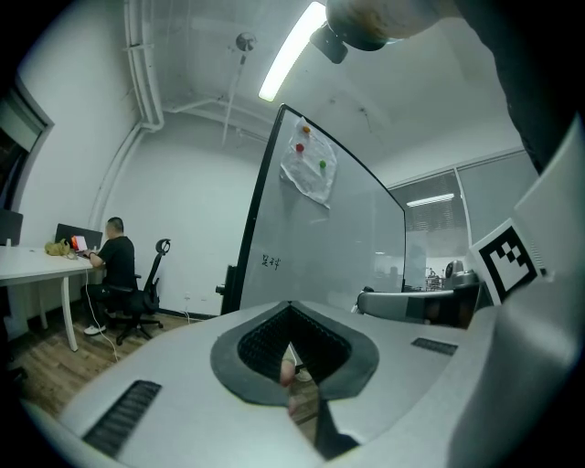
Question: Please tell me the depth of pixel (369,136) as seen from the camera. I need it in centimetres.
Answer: 213.1 cm

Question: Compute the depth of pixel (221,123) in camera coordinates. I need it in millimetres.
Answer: 1969 mm

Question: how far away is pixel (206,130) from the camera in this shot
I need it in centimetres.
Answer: 182.7 cm

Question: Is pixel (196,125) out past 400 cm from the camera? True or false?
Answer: false

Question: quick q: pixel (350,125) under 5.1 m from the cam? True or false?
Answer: true

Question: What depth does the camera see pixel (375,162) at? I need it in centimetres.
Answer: 202.3 cm

